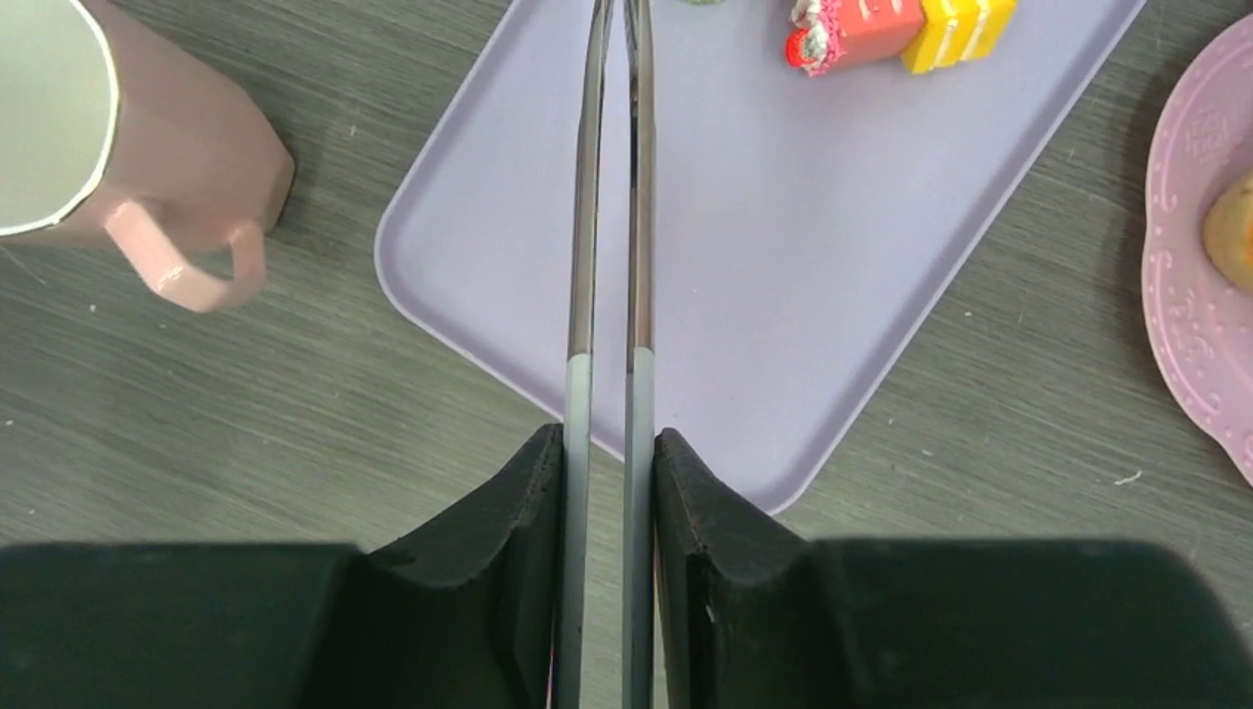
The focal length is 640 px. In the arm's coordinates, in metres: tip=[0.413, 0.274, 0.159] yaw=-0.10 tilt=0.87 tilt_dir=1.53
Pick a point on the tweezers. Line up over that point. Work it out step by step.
Tweezers: pixel (637, 491)
Going straight down, the gripper lands at: (630, 403)
Offset right in the image ≈ 0.009 m
Offset up in the image ≈ -0.007 m
Image right, in the arm's axes = (cos(yaw), sin(yaw)) = (cos(-0.10), sin(-0.10)) = (0.995, -0.100)
Image up, in the arm's axes = (-sin(yaw), cos(yaw)) = (0.100, 0.995)
Move = offset right × image right + offset up × image up = 0.009 × (0.995, -0.100) + (-0.007) × (0.100, 0.995) = (0.008, -0.008) m
Goal = tip + move = (0.413, 0.274) + (0.008, -0.008) = (0.421, 0.266) m
Distance to move = √(0.008² + (-0.008)²) = 0.011 m
Lined up to begin with (within 0.02 m)? 0.011 < 0.02, so yes
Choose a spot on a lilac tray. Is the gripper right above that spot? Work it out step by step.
Lilac tray: pixel (837, 177)
Going straight down, the gripper lands at: (630, 403)
Offset right in the image ≈ 0.091 m
Offset up in the image ≈ 0.099 m
Image right, in the arm's axes = (cos(yaw), sin(yaw)) = (cos(-0.10), sin(-0.10)) = (0.995, -0.100)
Image up, in the arm's axes = (-sin(yaw), cos(yaw)) = (0.100, 0.995)
Move = offset right × image right + offset up × image up = 0.091 × (0.995, -0.100) + 0.099 × (0.100, 0.995) = (0.100, 0.089) m
Goal = tip + move = (0.413, 0.274) + (0.100, 0.089) = (0.513, 0.363) m
Distance to move = √(0.100² + 0.089²) = 0.134 m
Lined up (within 0.02 m)? 0.134 ≥ 0.02, so no
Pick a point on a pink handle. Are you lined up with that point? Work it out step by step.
Pink handle: pixel (194, 288)
Going straight down, the gripper lands at: (630, 403)
Offset right in the image ≈ -0.137 m
Offset up in the image ≈ 0.043 m
Image right, in the arm's axes = (cos(yaw), sin(yaw)) = (cos(-0.10), sin(-0.10)) = (0.995, -0.100)
Image up, in the arm's axes = (-sin(yaw), cos(yaw)) = (0.100, 0.995)
Move = offset right × image right + offset up × image up = -0.137 × (0.995, -0.100) + 0.043 × (0.100, 0.995) = (-0.132, 0.056) m
Goal = tip + move = (0.413, 0.274) + (-0.132, 0.056) = (0.281, 0.330) m
Distance to move = √((-0.132)² + 0.056²) = 0.143 m
Lined up (within 0.02 m)? 0.143 ≥ 0.02, so no
